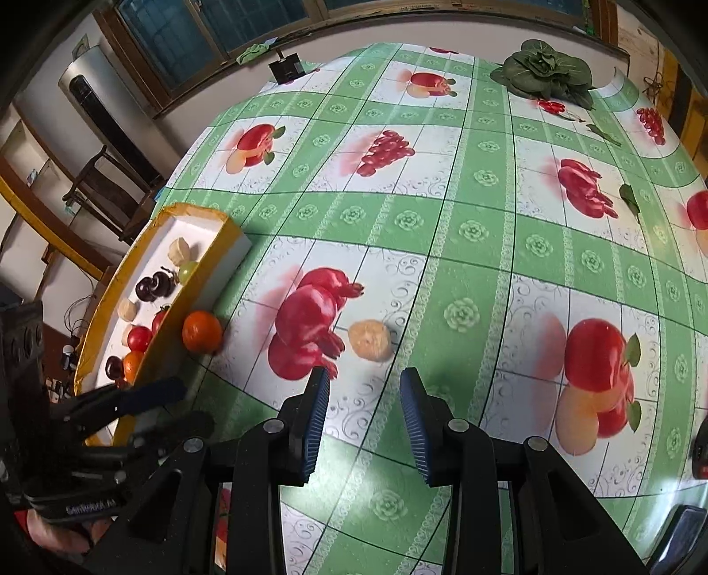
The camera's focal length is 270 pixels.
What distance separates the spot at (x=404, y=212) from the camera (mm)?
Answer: The camera is 212 mm from the spot at (x=404, y=212).
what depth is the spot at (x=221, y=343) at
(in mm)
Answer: Close to 205 mm.
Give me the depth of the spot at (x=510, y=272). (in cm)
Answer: 16.7 cm or so.
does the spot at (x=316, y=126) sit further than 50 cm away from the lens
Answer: no
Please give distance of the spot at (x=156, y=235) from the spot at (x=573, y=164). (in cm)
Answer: ~51.8 cm
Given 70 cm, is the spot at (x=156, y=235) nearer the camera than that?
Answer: yes
